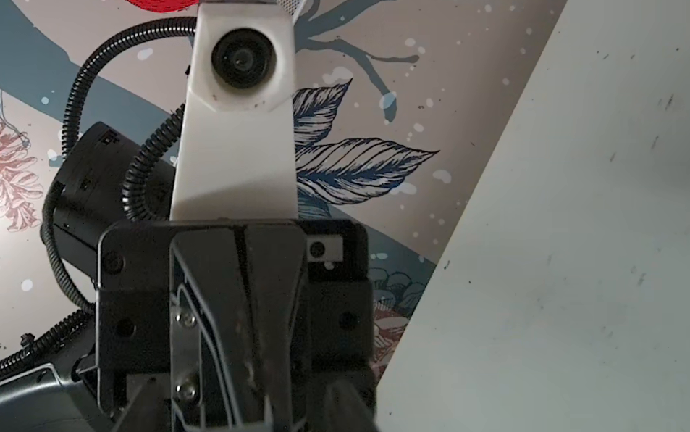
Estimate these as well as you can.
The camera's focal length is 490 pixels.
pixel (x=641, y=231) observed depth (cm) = 45
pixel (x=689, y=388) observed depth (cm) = 37
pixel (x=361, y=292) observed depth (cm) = 19
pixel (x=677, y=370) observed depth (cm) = 38
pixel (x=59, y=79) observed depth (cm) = 62
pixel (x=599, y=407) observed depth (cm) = 42
